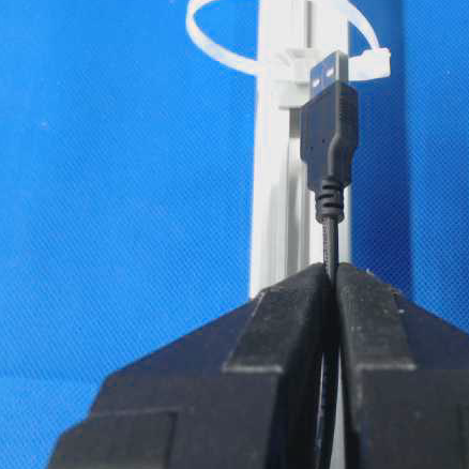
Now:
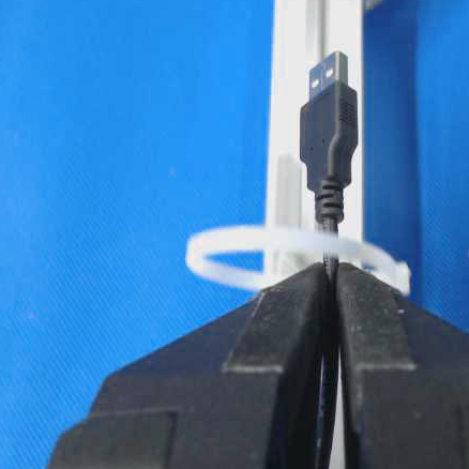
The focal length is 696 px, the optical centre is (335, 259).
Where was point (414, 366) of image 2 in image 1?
on the gripper
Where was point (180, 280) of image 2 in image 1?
[181, 95]
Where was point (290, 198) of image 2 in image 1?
[282, 14]
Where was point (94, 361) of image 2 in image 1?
[104, 164]
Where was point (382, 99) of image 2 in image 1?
out of view
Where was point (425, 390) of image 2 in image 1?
on the gripper
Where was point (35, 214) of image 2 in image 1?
[45, 39]
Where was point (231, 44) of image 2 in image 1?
out of view
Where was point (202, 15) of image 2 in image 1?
out of view
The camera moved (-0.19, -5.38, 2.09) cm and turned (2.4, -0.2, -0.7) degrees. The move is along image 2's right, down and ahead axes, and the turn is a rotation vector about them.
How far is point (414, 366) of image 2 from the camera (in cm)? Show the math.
Match in image 1: it moves with the camera, so can't triangulate
Estimated depth ≈ 8.4 cm
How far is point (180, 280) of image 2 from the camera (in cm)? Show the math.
Match in image 1: (181, 95)
Lens distortion: small
With the camera's turn undone = (181, 95) rotated by (-2.4, 0.2, 0.7) degrees = (187, 124)
Disparity in y = 124 − 280 = -156 px
Pixels from centre = 124 − 259 = -135 px
Depth = (focal length × move down − pixels from centre × move ahead) ÷ disparity = (696 × (-5.38) − (-135) × 2.09) ÷ (-156) = (-3744.48 − (-282.15)) ÷ (-156) = -3462.33 ÷ (-156) = 22.2 cm
